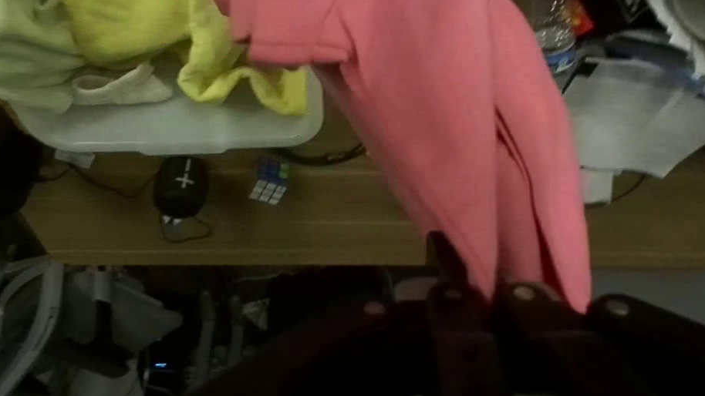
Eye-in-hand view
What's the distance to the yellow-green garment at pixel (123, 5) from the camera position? about 441 mm
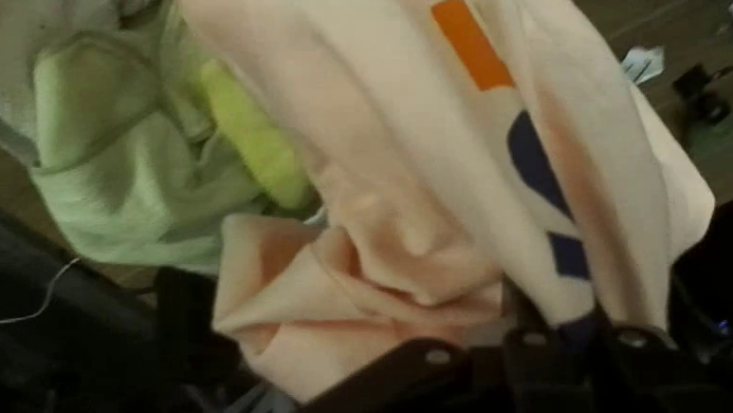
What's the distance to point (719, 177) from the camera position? about 1124 mm
